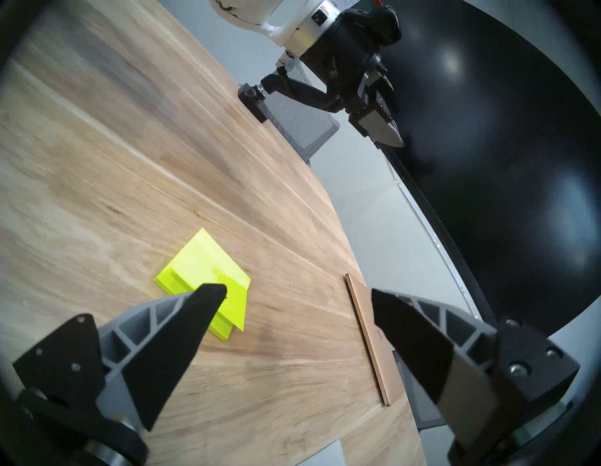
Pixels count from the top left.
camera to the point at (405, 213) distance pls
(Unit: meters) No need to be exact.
Around 2.72 m.
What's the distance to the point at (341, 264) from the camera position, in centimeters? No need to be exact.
I'd say 62 cm.
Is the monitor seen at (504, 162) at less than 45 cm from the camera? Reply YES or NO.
YES
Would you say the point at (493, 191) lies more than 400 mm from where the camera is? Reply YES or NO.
NO
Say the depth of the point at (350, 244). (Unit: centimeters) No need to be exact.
Somewhere near 292 cm.
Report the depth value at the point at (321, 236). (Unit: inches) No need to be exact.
The camera is 23 in from the point at (321, 236).
